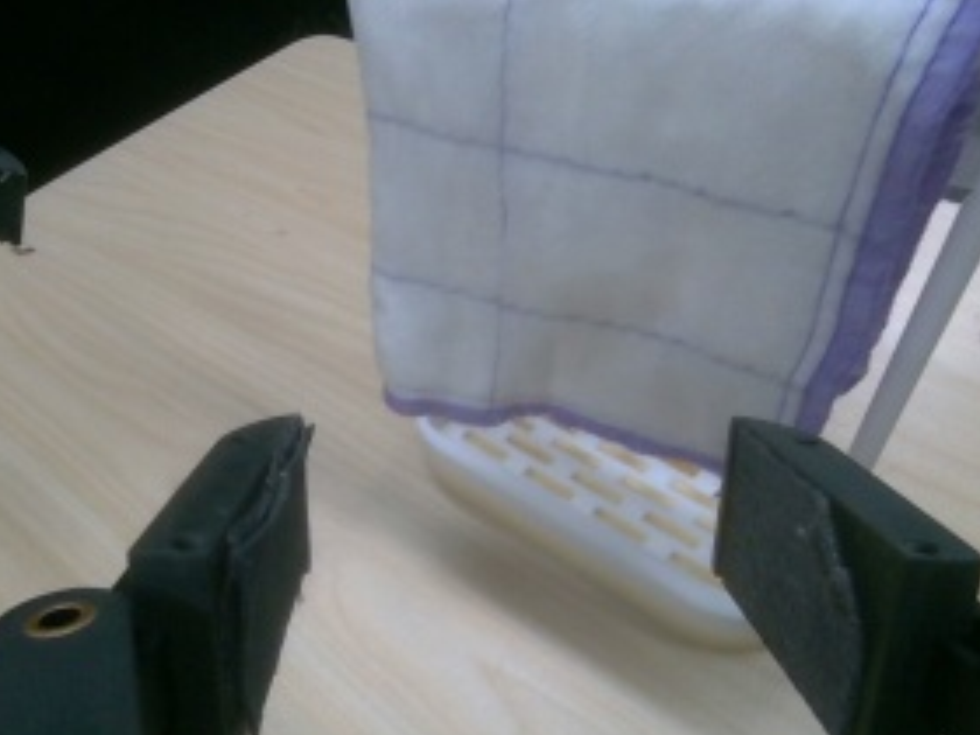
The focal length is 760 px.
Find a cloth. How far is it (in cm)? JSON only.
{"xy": [663, 162], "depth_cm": 16.1}
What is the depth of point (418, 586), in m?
0.284
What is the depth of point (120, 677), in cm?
5.7
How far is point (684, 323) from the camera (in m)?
0.187
